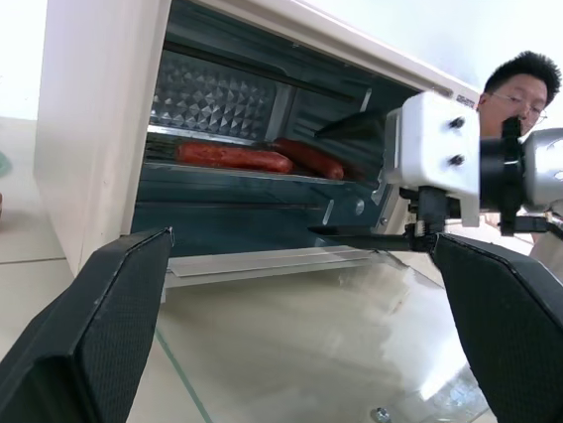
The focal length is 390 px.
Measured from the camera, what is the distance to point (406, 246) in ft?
0.885

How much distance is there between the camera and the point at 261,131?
48.6 cm

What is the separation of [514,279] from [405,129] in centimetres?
17.0

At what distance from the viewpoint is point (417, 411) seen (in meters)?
0.253

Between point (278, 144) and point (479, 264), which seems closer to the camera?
point (479, 264)

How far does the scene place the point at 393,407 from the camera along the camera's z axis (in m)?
0.251

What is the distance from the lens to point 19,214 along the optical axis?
34.6 cm

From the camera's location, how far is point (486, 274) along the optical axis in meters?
0.080

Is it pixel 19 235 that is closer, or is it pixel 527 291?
pixel 527 291

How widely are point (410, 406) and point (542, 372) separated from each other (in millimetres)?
222

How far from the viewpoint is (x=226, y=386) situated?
0.763ft

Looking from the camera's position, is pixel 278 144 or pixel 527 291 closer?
pixel 527 291

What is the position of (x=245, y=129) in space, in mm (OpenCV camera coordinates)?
(-44, -99, 475)

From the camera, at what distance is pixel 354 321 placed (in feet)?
1.098

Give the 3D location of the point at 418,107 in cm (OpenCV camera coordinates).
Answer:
(7.9, -6.0, 22.5)

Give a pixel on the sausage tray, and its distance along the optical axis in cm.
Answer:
(256, 174), 31.5 cm

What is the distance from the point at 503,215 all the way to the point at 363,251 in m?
0.130
